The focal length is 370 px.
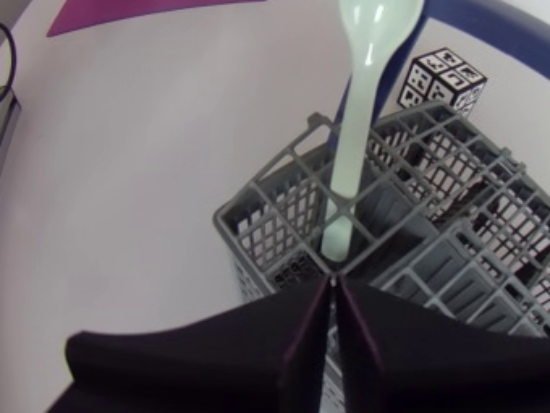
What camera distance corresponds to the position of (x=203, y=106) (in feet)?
1.15

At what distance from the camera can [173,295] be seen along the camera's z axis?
248 mm

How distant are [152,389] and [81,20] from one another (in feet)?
1.91

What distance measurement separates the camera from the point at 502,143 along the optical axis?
34.6 cm

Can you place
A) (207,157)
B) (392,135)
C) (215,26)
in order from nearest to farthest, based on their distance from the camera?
(392,135), (207,157), (215,26)

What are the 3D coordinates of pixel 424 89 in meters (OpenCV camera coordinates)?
(0.144, -0.115, 0.326)

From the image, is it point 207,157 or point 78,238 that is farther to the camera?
point 207,157

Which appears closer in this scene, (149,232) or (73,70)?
(149,232)

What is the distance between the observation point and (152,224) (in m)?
0.28

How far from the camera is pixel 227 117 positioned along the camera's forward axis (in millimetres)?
343

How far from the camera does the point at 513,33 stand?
0.07m

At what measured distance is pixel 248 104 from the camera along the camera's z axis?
354 millimetres

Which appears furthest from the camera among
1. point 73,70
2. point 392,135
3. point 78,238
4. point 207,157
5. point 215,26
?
point 215,26

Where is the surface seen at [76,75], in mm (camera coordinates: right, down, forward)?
(-246, -151, 380)

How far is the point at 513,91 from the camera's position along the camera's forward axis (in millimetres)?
405

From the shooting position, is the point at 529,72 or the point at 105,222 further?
the point at 529,72

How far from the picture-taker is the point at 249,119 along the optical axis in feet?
1.12

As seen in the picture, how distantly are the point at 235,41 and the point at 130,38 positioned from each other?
145mm

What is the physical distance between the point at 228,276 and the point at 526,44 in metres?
0.23

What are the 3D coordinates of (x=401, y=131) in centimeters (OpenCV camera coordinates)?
(6.4, -3.8, 17.7)

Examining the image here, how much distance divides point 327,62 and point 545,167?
0.28m

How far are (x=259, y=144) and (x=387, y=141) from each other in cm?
16.8

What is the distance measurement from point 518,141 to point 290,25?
324 mm
